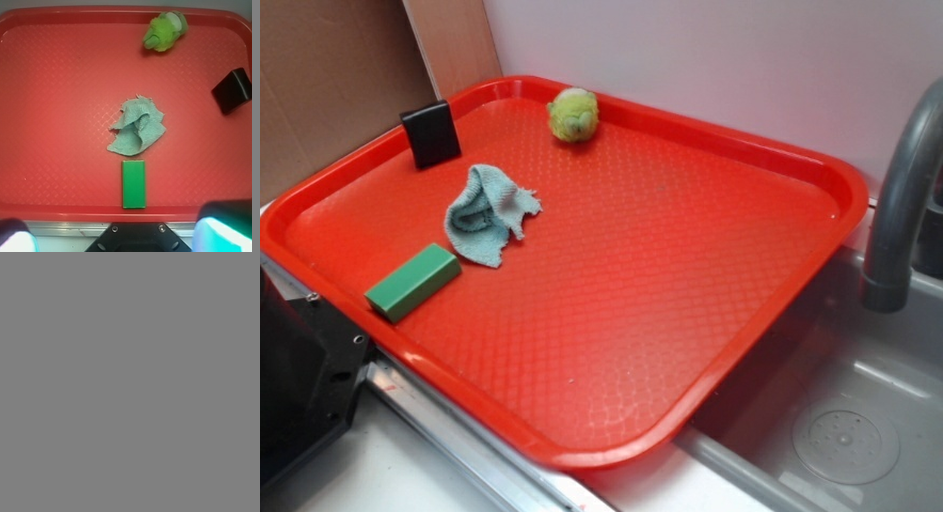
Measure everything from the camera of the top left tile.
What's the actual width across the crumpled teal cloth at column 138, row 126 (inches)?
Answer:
2.3 in, roughly.
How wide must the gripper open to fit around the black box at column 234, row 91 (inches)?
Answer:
My estimate is 2.0 in.
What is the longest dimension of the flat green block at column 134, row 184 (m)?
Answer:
About 0.061 m, I think.
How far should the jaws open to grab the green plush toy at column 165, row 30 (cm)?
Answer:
Probably around 4.2 cm.
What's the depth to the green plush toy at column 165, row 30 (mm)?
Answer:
Roughly 280 mm from the viewpoint.
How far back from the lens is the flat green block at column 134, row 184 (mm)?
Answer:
Approximately 279 mm.
